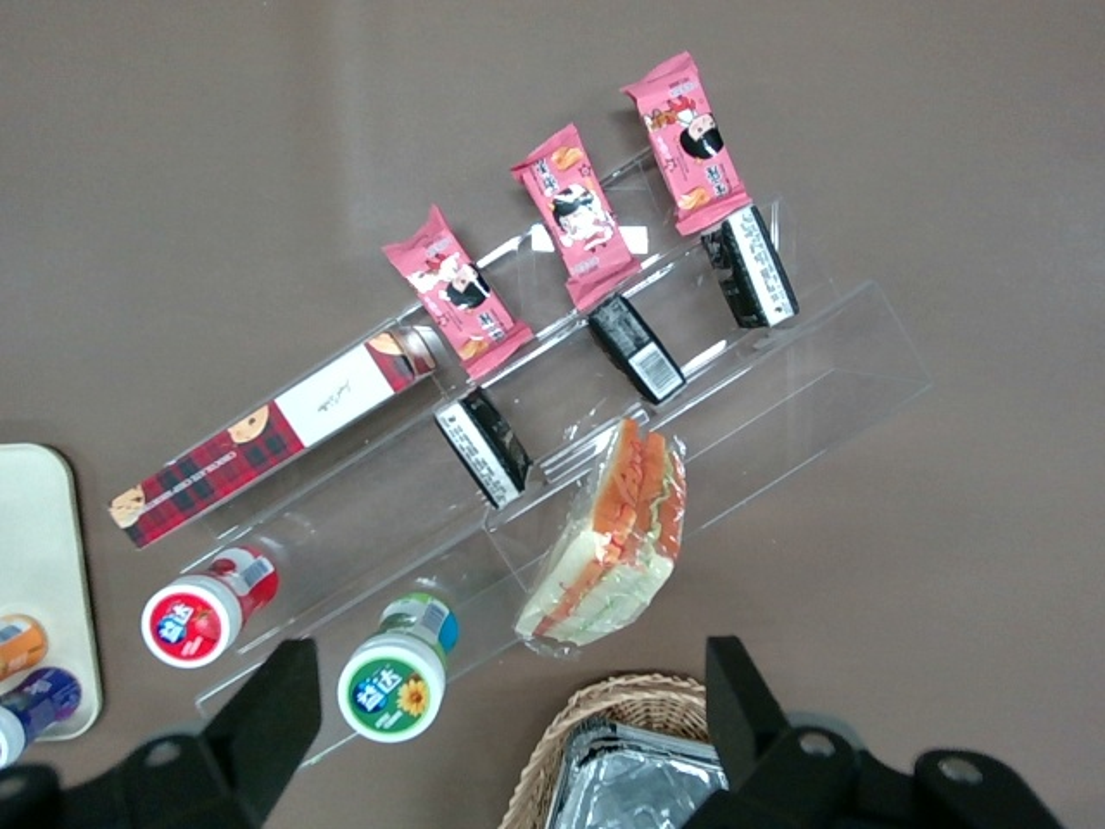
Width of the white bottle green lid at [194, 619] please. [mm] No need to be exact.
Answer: 57 millimeters
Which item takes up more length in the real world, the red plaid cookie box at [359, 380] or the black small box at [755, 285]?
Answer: The red plaid cookie box
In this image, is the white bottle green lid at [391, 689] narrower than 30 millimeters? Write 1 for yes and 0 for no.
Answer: 0
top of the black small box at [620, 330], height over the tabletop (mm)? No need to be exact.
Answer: 145 millimeters
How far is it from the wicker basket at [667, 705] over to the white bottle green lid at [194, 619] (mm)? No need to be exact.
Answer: 373 millimeters
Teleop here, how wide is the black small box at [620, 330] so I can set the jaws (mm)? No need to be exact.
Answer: 29 millimeters
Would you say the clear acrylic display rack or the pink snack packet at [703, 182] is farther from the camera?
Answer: The clear acrylic display rack
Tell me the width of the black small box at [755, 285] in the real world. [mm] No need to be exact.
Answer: 42 millimeters
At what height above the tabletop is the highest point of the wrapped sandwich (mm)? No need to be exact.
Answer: 254 millimeters
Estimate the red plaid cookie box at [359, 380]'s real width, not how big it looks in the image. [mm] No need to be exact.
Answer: 41 millimeters
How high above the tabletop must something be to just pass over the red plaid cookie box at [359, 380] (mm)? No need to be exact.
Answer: 113 millimeters
